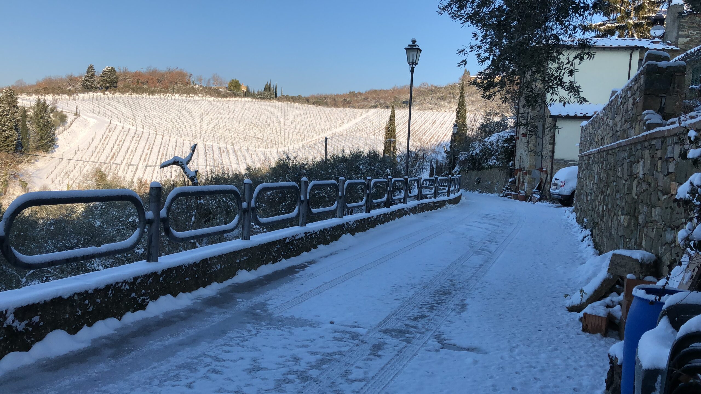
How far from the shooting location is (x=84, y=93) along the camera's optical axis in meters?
75.8

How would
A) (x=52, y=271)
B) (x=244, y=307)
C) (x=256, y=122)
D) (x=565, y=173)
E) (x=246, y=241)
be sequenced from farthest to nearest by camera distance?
1. (x=256, y=122)
2. (x=565, y=173)
3. (x=52, y=271)
4. (x=246, y=241)
5. (x=244, y=307)

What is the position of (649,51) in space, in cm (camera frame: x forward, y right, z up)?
(560, 355, 174)

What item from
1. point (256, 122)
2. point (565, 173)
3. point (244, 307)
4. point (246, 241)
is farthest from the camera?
point (256, 122)

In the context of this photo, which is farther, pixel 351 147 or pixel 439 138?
pixel 439 138

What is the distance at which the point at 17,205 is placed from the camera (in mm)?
2986

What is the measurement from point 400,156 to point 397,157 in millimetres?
9299

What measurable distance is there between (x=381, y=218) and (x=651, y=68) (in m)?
5.95

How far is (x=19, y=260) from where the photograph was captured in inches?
119

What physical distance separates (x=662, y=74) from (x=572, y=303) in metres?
2.85

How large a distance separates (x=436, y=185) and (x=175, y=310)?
13293 millimetres

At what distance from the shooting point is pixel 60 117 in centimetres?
5391

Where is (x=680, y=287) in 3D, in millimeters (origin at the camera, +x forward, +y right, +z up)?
(3109, 2175, -595)

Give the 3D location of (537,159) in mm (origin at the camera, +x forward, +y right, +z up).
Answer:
(27047, 10752, 2128)

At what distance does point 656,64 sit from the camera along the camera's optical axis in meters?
5.26

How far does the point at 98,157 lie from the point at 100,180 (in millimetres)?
18792

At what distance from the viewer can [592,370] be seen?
329 cm

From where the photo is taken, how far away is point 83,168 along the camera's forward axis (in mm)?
43656

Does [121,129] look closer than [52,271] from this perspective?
No

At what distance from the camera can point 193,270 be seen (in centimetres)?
466

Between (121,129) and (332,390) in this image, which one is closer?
(332,390)

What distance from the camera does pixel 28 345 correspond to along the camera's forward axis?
3.03m

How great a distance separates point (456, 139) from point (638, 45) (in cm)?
3090
